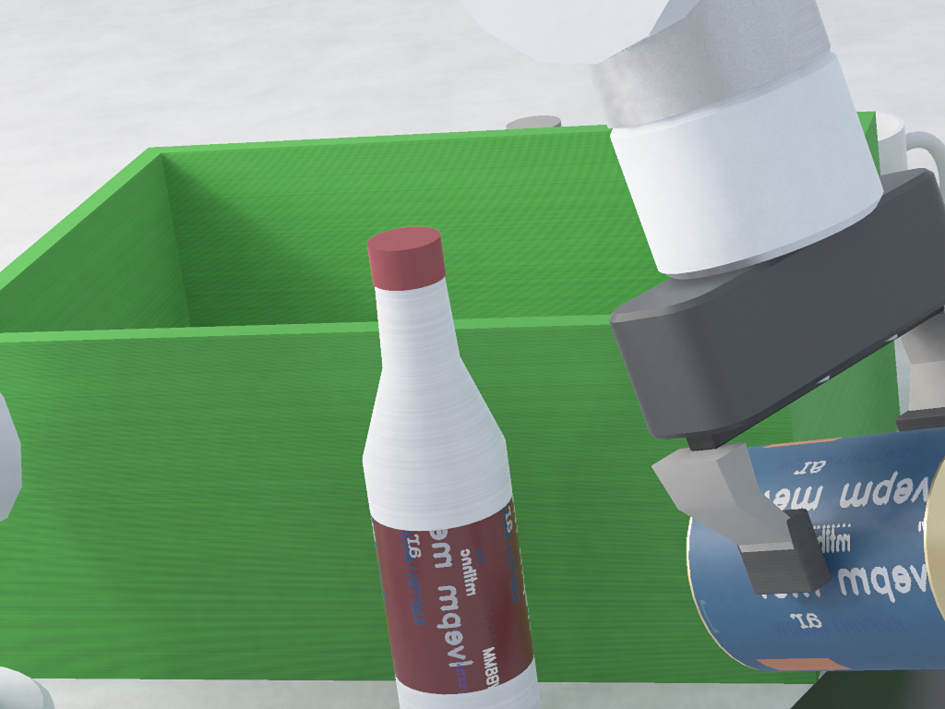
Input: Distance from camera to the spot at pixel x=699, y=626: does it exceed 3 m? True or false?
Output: false
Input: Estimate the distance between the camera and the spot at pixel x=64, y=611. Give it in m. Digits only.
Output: 1.33
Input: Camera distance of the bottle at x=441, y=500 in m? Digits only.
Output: 1.16
